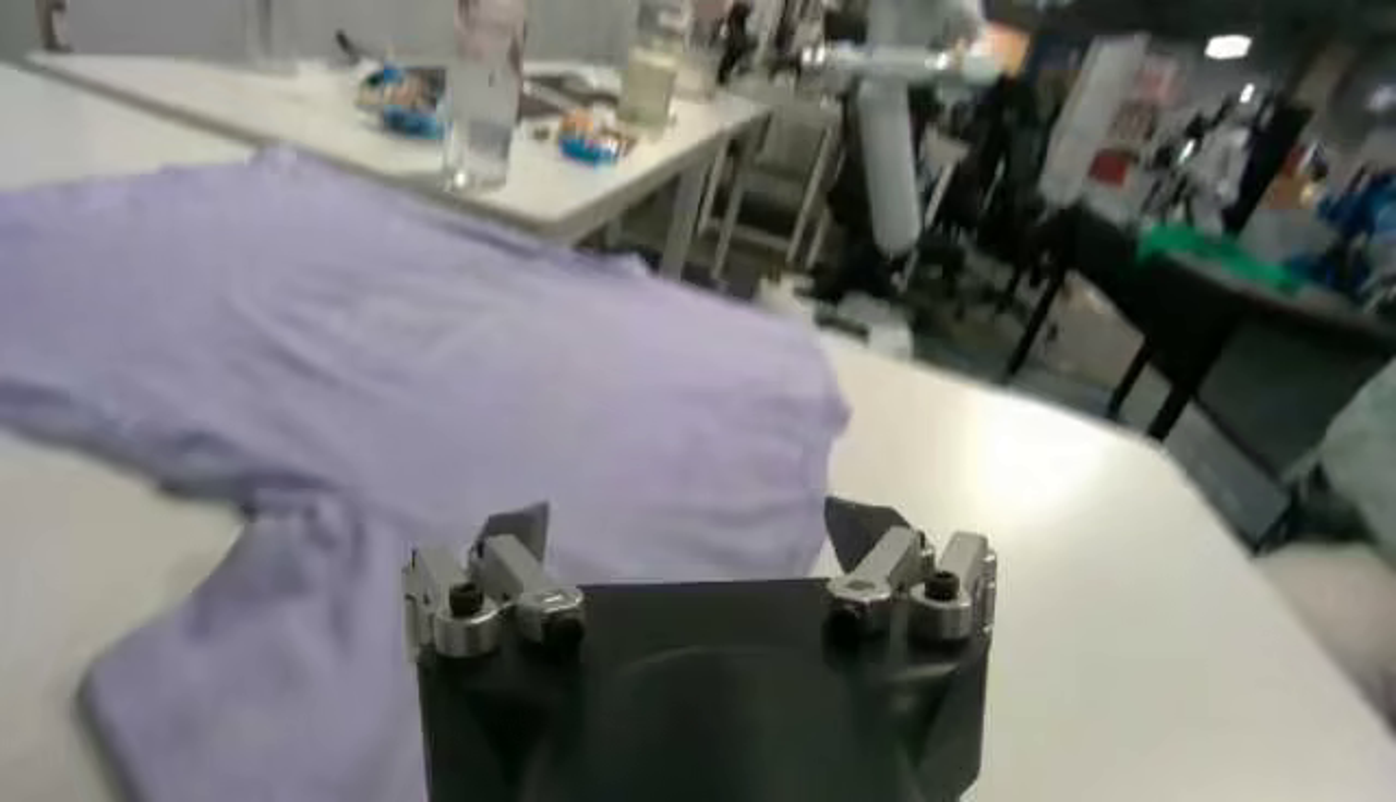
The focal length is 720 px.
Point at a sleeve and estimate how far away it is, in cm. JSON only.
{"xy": [243, 657], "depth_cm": 21.4}
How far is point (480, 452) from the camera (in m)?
0.31
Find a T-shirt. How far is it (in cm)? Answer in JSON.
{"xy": [417, 351], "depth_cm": 36.5}
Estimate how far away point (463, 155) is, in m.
0.64
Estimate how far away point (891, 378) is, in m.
0.46
